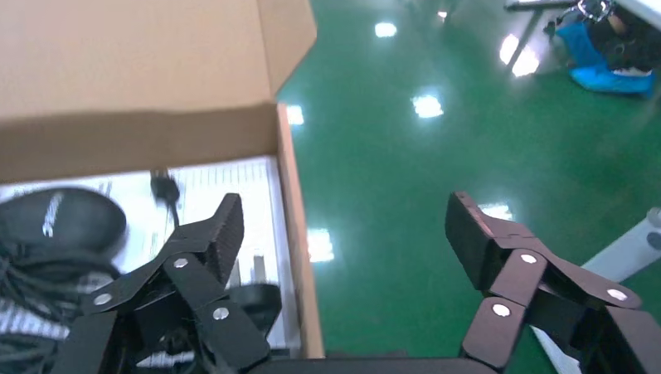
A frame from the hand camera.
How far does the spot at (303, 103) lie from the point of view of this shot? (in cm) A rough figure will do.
The camera is 141 centimetres from the spot at (303, 103).

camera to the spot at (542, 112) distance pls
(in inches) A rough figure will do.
Maybe 59 inches.

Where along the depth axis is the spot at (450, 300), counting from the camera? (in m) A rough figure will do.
1.00 metres or so.

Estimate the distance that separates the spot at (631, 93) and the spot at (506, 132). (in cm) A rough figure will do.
Looks like 74 centimetres.

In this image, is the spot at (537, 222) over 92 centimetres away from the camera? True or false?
true

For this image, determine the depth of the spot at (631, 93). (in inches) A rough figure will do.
64 inches or so.

